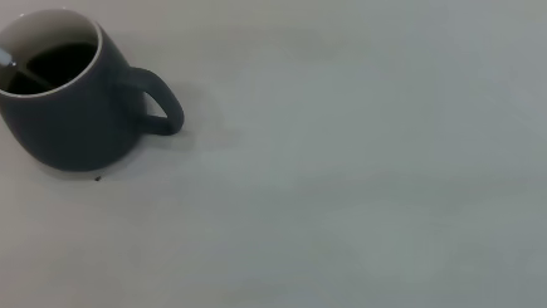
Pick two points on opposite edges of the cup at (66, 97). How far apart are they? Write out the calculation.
Real span ≈ 9.3 cm
Edge pixels: (14, 134), (123, 57)
Apparent span = √((123 - 14)² + (134 - 57)²) = 133 px
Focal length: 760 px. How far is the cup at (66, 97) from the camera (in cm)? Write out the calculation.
Distance = focal length × real span / apparent span = 760 × 9.3 / 133 = 53.1 cm
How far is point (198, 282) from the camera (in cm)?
51.8
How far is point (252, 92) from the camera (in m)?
0.599
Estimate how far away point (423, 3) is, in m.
0.644
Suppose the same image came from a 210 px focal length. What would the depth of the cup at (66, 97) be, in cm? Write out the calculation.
Distance = focal length × real span / apparent span = 210 × 9.3 / 133 = 14.7 cm
